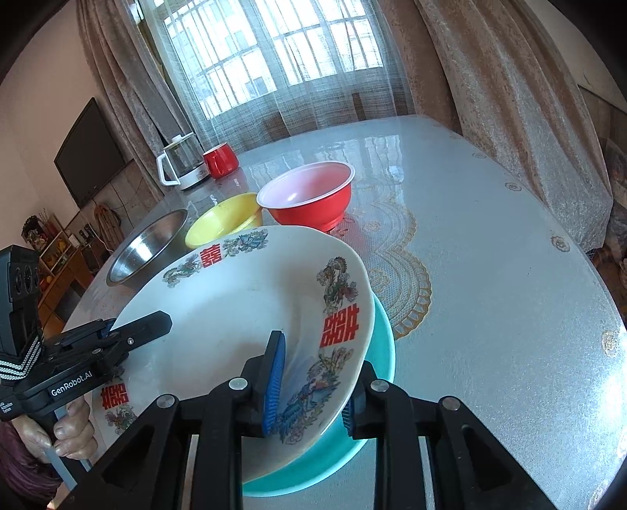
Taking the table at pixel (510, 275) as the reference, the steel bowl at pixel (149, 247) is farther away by 8.3 inches.
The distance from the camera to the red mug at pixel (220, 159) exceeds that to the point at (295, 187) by 10.9 inches.
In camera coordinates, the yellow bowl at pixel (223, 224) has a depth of 13.5 inches.
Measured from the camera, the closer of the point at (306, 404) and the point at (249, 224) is the point at (306, 404).
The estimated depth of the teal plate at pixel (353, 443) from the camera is 4.2 inches.
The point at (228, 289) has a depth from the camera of 7.6 inches.
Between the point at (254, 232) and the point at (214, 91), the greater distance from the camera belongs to the point at (214, 91).
